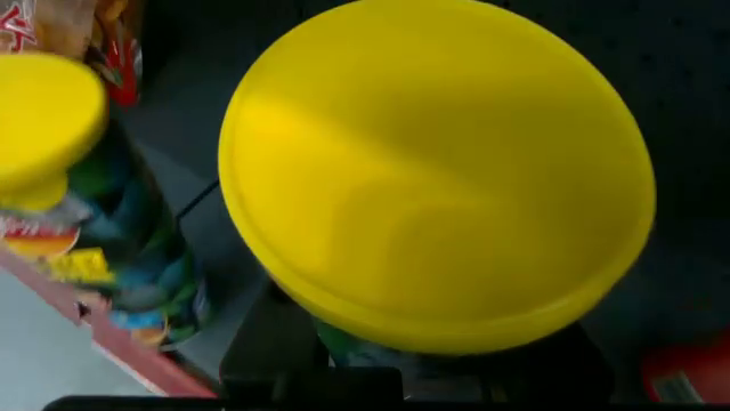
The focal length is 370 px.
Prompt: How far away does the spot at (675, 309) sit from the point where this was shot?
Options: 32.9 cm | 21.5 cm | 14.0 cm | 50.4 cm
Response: 32.9 cm

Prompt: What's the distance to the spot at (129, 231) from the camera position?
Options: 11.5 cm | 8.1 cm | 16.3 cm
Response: 16.3 cm

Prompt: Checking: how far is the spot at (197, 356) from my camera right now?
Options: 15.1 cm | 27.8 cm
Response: 27.8 cm

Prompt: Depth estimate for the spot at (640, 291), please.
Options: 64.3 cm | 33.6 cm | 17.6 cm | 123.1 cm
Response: 33.6 cm

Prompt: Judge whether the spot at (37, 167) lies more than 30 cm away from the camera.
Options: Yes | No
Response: No

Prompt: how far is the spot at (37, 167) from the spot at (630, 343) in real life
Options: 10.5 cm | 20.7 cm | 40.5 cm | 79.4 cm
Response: 40.5 cm

